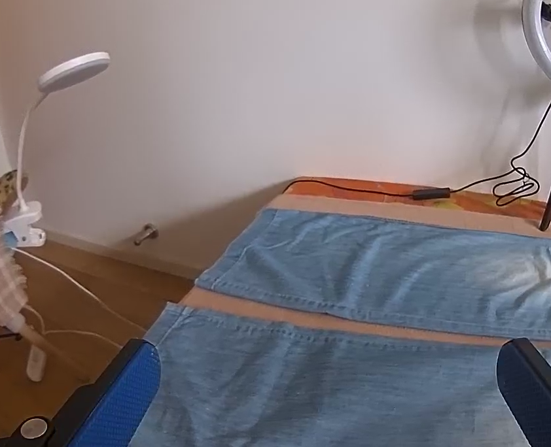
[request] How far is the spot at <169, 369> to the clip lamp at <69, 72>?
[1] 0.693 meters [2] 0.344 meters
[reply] 2
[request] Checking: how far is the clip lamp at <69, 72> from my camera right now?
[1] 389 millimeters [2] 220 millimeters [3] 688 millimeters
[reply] 1
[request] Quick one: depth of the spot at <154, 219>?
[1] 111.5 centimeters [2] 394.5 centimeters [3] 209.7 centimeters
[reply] 1
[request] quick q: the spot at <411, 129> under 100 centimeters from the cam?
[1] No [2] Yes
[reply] 2
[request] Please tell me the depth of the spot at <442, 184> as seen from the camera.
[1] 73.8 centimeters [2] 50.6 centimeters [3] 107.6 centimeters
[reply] 1
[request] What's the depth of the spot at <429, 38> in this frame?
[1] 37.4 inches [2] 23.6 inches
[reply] 2
